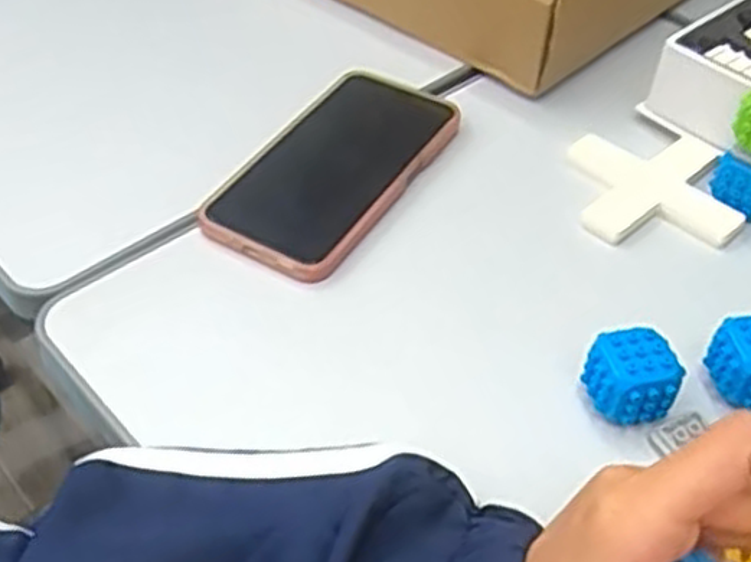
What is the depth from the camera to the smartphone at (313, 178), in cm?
53.7
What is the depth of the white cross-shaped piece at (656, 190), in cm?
52.6
